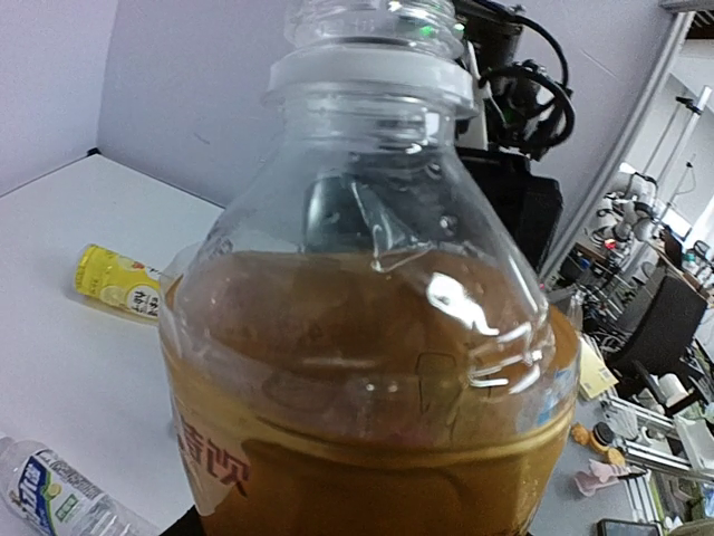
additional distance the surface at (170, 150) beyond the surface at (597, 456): 246 mm
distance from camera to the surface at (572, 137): 579 mm
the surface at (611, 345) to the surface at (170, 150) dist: 2710 mm
